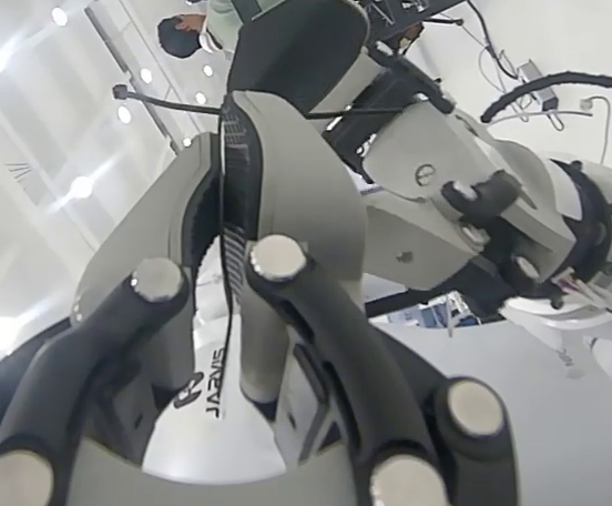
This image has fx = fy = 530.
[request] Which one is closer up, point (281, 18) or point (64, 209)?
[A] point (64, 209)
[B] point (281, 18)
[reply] [B] point (281, 18)
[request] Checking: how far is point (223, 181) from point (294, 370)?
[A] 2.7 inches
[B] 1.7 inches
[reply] [B] 1.7 inches
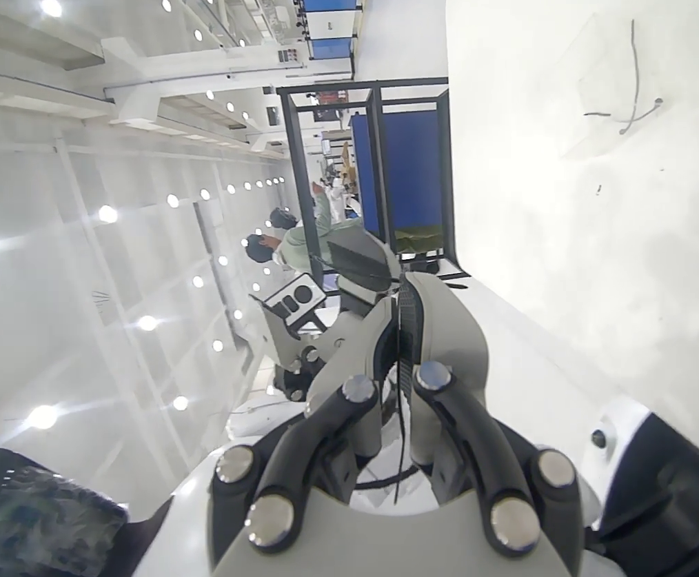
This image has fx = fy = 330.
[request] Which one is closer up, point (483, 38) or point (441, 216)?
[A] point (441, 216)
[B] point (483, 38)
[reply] [B] point (483, 38)
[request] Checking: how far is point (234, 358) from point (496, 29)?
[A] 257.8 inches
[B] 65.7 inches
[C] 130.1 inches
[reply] [A] 257.8 inches
